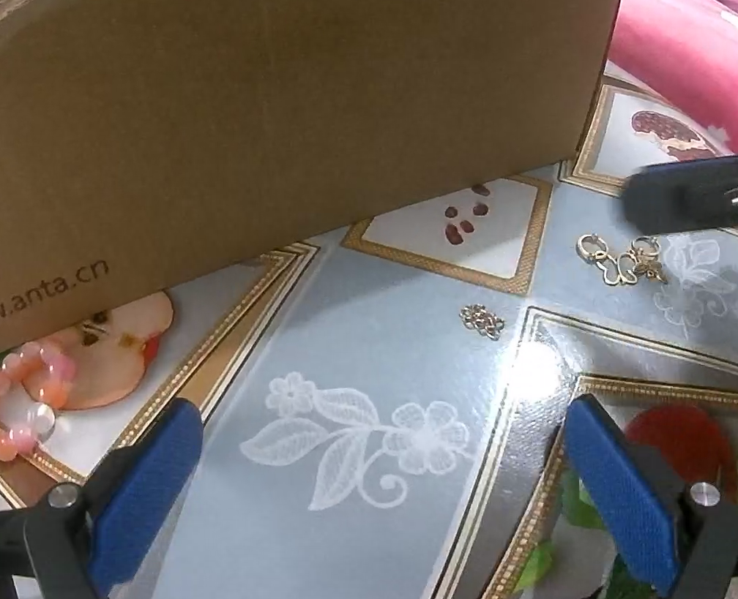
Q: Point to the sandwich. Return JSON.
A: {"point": null}
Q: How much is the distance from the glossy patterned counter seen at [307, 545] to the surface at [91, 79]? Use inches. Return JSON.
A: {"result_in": 4.8}
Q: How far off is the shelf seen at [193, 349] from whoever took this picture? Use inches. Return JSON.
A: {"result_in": null}
